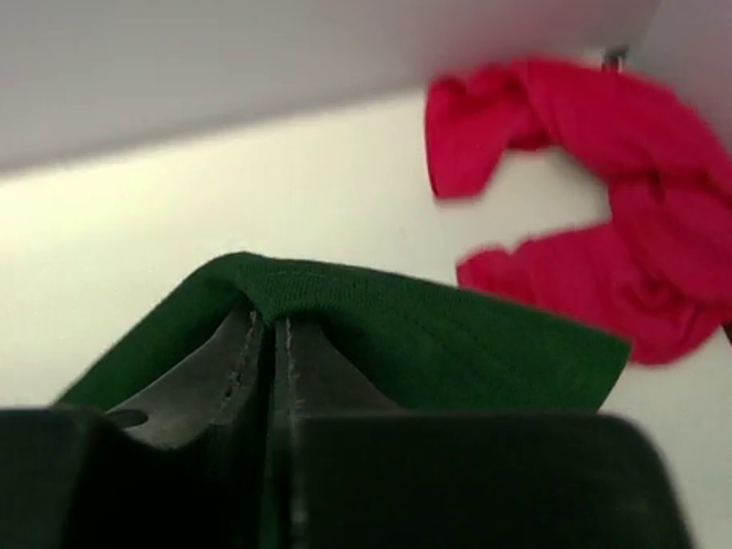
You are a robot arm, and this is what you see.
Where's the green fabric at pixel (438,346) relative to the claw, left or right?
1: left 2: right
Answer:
2
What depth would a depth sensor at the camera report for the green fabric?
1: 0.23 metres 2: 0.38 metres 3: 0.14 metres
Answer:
3
